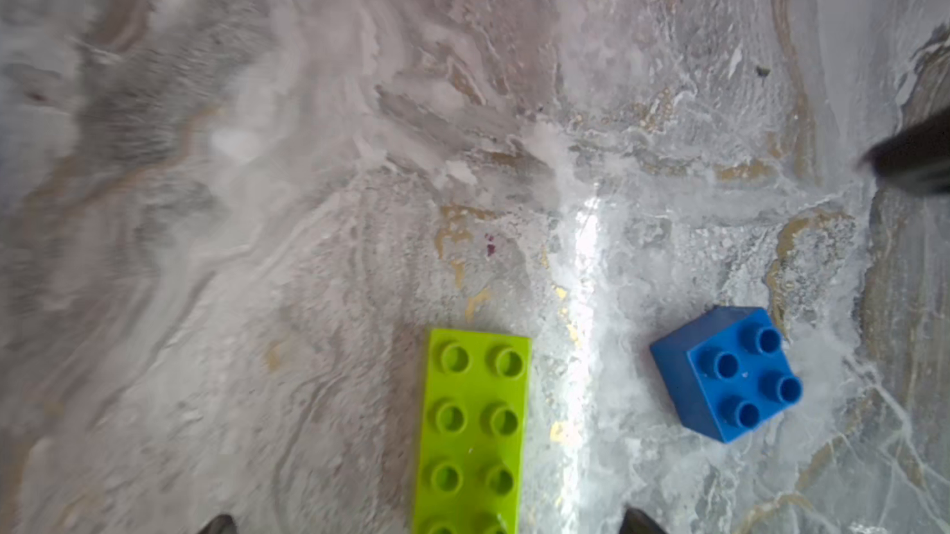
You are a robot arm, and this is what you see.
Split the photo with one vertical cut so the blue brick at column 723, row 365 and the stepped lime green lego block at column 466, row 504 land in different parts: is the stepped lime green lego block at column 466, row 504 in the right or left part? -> left
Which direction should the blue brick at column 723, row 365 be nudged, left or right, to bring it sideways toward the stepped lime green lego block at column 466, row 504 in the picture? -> left
